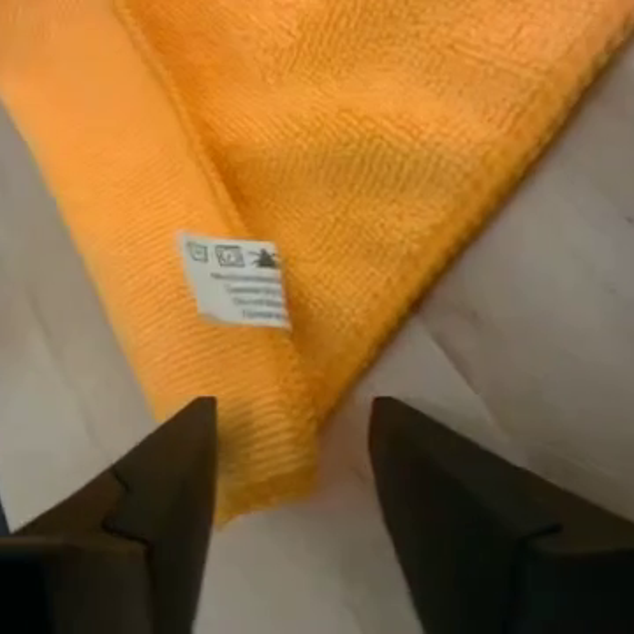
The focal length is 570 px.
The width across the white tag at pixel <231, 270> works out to 0.022 metres.
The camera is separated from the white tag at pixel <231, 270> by 0.120 metres.
